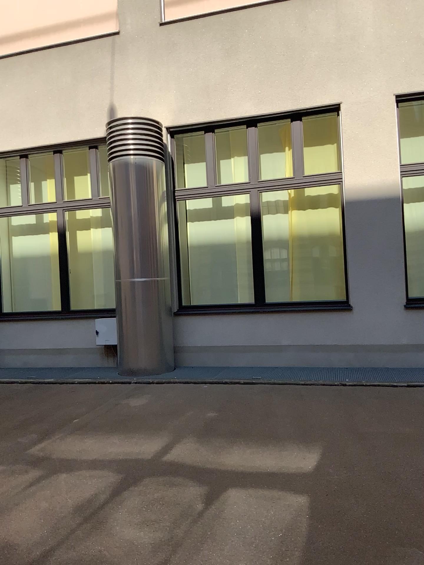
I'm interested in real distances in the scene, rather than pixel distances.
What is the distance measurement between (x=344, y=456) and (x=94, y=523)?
1.82 meters

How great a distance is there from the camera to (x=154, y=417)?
462 centimetres

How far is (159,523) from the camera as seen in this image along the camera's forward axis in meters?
2.68

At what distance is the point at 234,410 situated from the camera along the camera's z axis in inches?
186

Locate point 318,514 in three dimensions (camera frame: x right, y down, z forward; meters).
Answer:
(0.60, 1.34, 2.70)

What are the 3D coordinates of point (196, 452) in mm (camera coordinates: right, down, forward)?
(-128, 1345, 3684)

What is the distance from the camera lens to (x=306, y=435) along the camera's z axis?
395cm

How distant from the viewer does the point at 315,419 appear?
171 inches

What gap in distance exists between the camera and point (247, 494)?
117 inches

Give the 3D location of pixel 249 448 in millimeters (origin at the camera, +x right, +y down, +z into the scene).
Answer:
(291, 1326, 3727)

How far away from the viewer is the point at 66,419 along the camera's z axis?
4711 millimetres

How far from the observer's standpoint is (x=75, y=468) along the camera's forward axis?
11.6 feet

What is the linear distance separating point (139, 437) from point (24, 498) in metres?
1.18

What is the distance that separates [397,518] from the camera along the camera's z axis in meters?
2.62
